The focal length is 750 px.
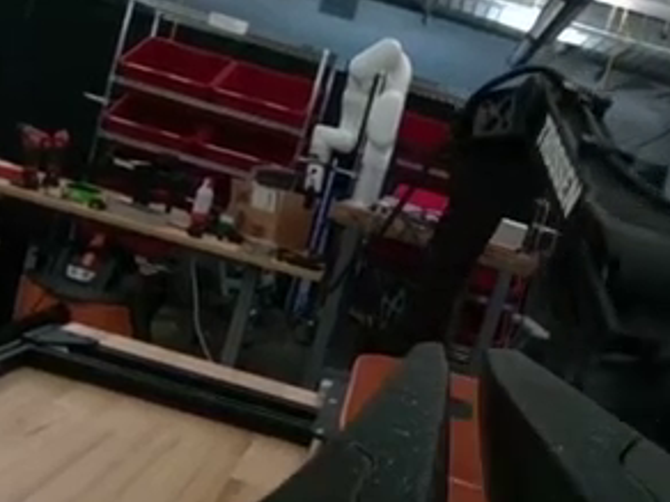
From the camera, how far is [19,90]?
12.075 ft

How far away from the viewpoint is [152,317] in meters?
3.21

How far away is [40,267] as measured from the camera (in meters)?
3.00

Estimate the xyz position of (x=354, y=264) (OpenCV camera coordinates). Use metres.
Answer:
(0.079, 0.052, 2.785)

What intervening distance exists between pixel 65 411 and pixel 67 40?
339.6 centimetres

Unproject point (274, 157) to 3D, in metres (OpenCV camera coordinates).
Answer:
(-0.278, -0.443, 3.554)

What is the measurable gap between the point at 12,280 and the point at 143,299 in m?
0.50

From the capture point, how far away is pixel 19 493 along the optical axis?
20.58 inches

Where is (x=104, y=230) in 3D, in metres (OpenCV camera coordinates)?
(-0.881, -0.079, 2.958)

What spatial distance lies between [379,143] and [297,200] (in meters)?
0.42

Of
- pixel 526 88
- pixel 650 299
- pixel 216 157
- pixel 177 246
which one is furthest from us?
pixel 216 157

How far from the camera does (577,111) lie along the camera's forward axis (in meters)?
0.46

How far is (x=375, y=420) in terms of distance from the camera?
0.256ft

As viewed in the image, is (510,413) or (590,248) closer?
(510,413)

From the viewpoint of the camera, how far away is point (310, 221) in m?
2.95

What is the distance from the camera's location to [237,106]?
3532mm

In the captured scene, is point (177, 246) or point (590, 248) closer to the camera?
point (590, 248)

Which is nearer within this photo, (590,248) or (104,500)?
(590,248)

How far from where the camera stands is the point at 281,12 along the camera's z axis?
4.80 meters

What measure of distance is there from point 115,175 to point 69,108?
1.717 ft

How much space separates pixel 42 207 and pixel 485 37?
3.01 meters

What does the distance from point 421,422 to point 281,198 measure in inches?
112.48

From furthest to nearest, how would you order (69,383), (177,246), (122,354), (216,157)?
(216,157), (177,246), (122,354), (69,383)
